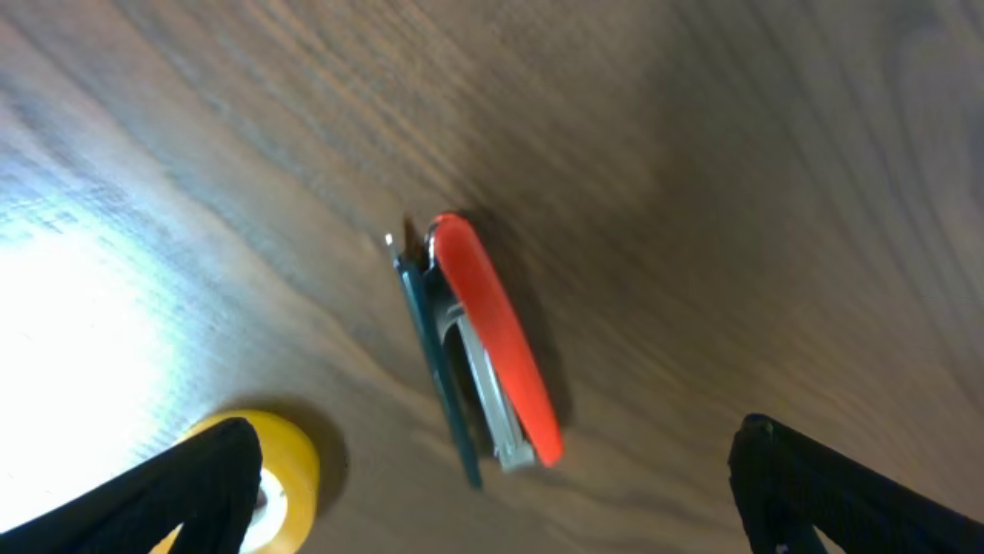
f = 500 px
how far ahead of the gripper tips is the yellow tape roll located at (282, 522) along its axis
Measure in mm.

49 mm

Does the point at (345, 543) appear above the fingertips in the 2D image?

no

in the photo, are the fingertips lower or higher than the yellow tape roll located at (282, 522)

higher

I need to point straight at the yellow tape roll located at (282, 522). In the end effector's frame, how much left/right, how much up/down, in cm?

7 cm left, then 8 cm down

